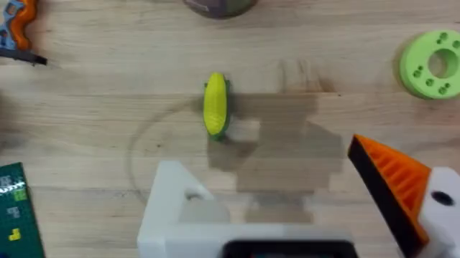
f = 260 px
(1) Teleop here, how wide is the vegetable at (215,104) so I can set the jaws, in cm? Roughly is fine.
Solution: Roughly 3 centimetres.
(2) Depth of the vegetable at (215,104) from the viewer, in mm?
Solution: Roughly 350 millimetres.
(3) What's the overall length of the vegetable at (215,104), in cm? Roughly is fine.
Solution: Roughly 9 centimetres.
